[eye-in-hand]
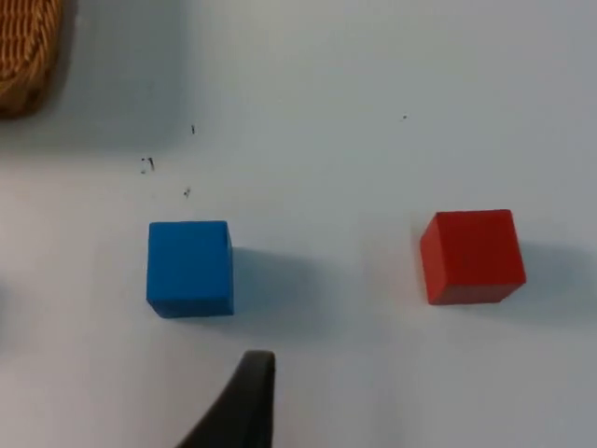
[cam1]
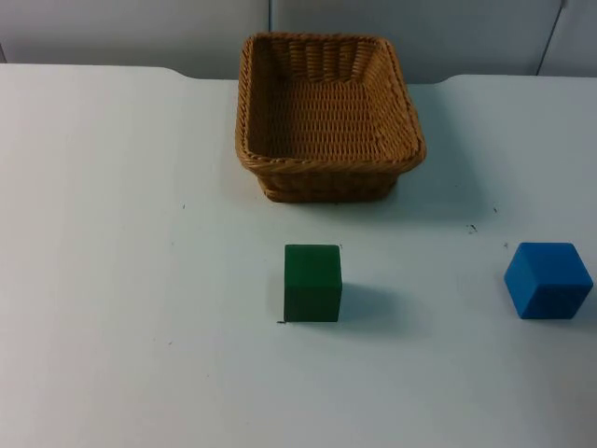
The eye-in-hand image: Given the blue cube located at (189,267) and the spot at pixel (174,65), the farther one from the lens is the spot at pixel (174,65).
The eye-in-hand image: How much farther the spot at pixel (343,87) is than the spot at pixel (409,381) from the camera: 8.9 cm.
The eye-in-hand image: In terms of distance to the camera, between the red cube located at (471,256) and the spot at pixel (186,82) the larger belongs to the spot at pixel (186,82).
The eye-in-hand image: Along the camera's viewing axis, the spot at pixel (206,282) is 34.1 cm out.
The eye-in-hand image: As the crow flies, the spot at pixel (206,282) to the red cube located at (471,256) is 16.2 cm.
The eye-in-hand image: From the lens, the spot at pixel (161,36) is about 47.5 cm away.
